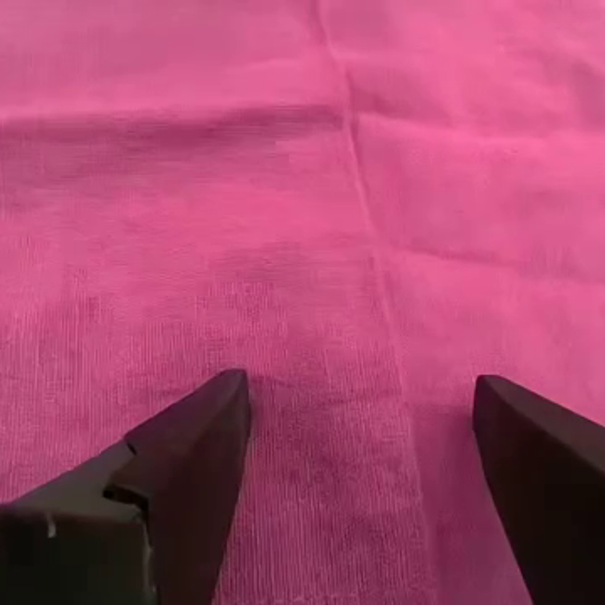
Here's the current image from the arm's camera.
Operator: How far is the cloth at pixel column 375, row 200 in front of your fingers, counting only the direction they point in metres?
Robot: 0.035 meters
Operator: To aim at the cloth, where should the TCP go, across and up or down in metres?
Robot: right: 0.005 meters, then up: 0.033 meters
